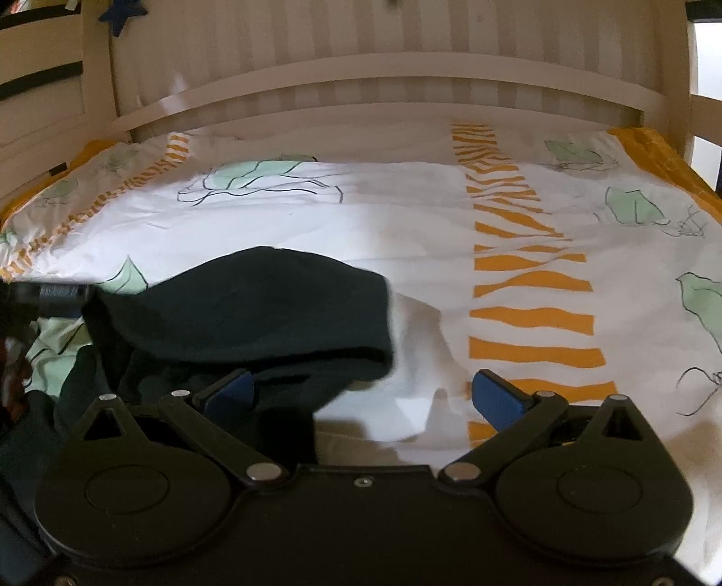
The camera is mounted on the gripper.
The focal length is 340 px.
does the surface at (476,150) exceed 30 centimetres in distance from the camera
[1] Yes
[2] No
1
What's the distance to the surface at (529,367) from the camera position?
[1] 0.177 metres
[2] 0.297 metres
1
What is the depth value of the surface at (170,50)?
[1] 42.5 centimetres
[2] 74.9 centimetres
2
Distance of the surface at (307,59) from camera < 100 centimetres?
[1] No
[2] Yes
2
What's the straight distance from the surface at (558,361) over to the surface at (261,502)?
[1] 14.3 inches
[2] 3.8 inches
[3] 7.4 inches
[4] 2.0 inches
3
